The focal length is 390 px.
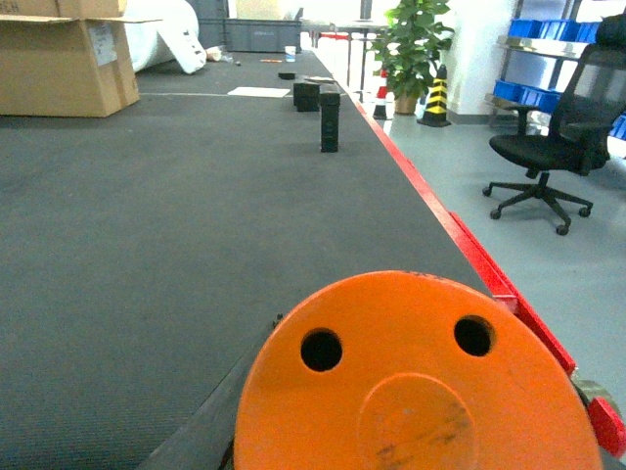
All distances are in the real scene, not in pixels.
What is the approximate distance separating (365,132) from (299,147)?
0.219m

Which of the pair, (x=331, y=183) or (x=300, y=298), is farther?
(x=331, y=183)

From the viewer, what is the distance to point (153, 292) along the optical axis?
45.6 centimetres

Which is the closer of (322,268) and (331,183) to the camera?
(322,268)

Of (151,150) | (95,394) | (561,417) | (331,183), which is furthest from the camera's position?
(151,150)

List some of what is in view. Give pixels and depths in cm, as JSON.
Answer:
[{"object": "orange cap", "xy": [416, 383], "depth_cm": 7.2}]

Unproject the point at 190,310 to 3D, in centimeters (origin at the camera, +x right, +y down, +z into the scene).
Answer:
(-14.3, 7.3, 43.2)

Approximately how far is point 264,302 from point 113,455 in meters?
0.200

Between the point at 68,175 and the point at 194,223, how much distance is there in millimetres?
350

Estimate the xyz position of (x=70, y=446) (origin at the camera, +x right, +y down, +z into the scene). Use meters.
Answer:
(-0.195, 0.158, 0.307)

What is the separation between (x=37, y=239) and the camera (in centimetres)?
55.2

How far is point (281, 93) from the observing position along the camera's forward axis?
4.931 feet

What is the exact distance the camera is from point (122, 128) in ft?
3.402

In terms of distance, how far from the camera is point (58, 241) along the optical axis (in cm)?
54.8

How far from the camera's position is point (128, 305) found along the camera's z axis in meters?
0.435

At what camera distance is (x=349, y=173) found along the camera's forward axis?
814 millimetres

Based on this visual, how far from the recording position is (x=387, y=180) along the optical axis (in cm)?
78.8

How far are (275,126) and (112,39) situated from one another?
0.562 metres
